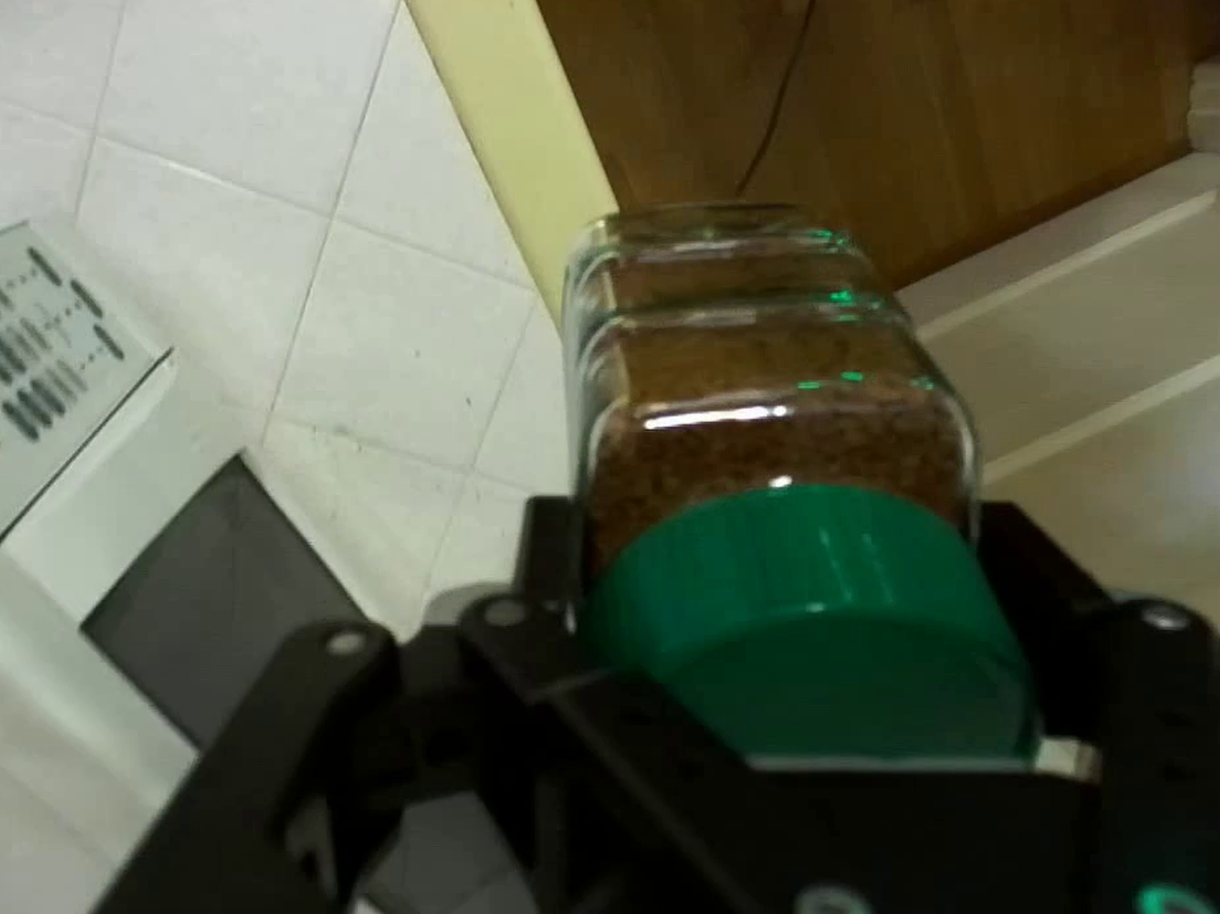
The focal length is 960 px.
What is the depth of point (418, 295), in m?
0.49
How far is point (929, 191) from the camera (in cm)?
142.1
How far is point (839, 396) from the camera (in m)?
0.14
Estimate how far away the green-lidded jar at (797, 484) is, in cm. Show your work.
True size: about 6.2 cm
Edges: (578, 496), (976, 476)
Size in pixels = sqrt((976 - 578)^2 + (496 - 476)^2) = 399 px
Depth = focal length * true size / size in pixels = 960 * 6.2 / 399 = 14.9 cm
